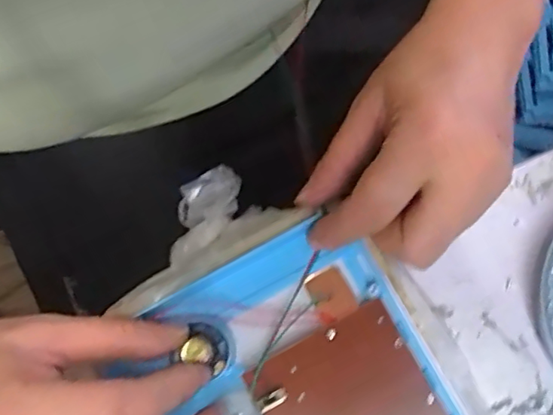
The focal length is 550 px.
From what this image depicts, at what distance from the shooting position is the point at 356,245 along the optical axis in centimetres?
26.7

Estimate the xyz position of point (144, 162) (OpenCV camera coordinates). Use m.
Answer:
(-0.101, -0.033, 0.465)

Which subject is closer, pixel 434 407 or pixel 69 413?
pixel 69 413

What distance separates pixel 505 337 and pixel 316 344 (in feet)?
0.347

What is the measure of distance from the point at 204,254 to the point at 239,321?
37 millimetres

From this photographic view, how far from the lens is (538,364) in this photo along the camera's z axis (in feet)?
0.884

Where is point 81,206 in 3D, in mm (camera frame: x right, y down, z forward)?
(-146, 2, 456)

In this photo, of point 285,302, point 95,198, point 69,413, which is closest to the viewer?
point 69,413

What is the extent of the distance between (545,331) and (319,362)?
125 mm

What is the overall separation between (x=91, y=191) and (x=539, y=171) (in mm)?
330

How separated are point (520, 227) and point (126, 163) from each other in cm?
30.6

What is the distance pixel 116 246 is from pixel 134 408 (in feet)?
0.862

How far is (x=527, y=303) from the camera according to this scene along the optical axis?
0.911 feet

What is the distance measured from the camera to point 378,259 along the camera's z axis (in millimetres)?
259

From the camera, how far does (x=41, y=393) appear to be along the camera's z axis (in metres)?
0.204

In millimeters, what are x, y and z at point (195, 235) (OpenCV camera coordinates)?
(-39, 15, 290)

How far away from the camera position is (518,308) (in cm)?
27.9

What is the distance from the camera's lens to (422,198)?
23.6cm

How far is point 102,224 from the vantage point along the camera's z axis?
0.459 meters

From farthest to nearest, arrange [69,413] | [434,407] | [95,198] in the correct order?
1. [95,198]
2. [434,407]
3. [69,413]

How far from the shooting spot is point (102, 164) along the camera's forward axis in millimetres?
459

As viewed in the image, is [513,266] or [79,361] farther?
[513,266]
